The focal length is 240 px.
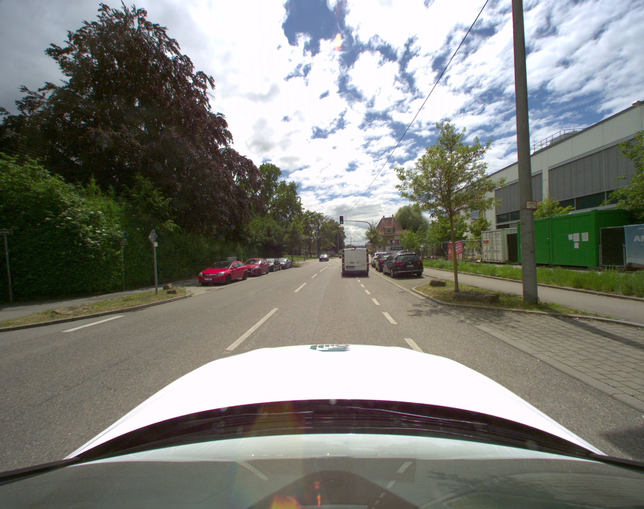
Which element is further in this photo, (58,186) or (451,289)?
(58,186)

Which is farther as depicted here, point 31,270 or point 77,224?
point 77,224

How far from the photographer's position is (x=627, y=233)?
10574 millimetres

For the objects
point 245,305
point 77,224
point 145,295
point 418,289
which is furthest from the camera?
point 77,224

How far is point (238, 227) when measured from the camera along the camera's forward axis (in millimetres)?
28275

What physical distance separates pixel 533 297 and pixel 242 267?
15.6 meters

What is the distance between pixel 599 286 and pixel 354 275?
38.7ft

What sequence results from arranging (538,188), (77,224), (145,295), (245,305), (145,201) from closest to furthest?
(245,305)
(145,295)
(77,224)
(145,201)
(538,188)

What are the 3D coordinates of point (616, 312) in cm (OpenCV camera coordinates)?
(596, 121, 495)

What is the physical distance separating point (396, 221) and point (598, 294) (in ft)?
234

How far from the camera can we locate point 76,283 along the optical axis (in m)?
10.6

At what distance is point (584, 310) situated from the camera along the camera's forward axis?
17.1 feet

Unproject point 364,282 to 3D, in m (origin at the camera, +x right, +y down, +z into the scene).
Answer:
(2.01, 1.56, 12.92)

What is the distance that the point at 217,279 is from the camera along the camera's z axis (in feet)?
46.4

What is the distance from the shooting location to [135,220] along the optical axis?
1383 cm

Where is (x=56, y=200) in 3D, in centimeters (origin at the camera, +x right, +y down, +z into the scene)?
(-1199, -228, 1068)

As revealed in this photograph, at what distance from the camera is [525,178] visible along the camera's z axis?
19.8ft

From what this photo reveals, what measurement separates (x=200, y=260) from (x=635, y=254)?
24798 mm

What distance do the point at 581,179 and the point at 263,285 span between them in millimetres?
28503

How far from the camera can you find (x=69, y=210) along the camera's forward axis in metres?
10.9

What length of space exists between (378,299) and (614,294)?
6.07 meters

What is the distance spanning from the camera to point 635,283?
628 cm

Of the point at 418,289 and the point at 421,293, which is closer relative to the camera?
the point at 421,293
